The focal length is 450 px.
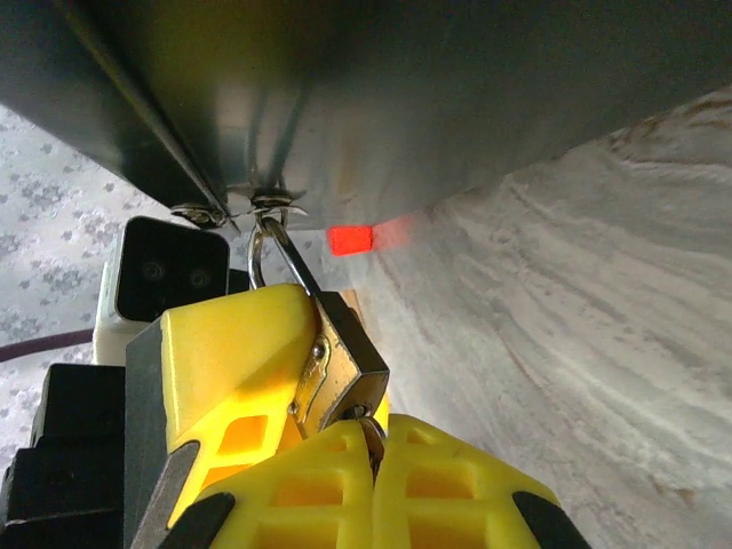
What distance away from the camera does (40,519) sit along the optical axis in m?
0.115

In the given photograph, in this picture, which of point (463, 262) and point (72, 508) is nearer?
point (72, 508)

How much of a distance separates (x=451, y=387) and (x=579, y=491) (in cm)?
9.4

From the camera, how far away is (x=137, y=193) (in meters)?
0.630

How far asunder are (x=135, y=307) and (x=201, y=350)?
0.084 m

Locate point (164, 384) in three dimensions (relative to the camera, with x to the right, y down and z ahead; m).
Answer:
(-0.044, 0.024, 0.095)

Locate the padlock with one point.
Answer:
(341,364)

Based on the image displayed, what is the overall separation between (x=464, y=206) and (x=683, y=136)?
9.6cm

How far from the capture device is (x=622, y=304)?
10.5 centimetres

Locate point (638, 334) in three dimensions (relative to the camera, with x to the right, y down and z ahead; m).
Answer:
(0.062, 0.014, 0.101)

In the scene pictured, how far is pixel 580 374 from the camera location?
0.407 feet

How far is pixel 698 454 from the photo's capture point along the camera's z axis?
0.091 metres

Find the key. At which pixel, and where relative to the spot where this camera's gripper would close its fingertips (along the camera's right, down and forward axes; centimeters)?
(368, 430), offset (-0.1, -0.6, -0.9)

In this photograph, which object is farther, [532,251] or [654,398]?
[532,251]

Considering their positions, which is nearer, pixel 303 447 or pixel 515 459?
pixel 303 447

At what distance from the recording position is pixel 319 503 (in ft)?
0.236

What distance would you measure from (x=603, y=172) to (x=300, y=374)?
3.32 inches

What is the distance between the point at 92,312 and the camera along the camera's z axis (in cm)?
63.6

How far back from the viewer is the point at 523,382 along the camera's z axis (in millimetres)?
155
